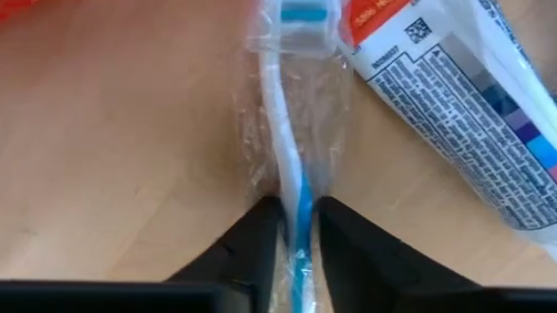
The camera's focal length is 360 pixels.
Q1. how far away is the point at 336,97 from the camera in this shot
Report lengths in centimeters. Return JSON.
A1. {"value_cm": 9.4}

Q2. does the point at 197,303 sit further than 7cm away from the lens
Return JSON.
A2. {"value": false}

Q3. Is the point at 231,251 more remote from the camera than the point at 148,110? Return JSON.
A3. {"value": false}

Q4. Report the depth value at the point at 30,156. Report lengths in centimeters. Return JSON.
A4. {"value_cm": 10.3}

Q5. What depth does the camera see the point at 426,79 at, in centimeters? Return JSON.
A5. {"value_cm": 9.2}

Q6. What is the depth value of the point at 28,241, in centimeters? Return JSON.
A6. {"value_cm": 11.2}

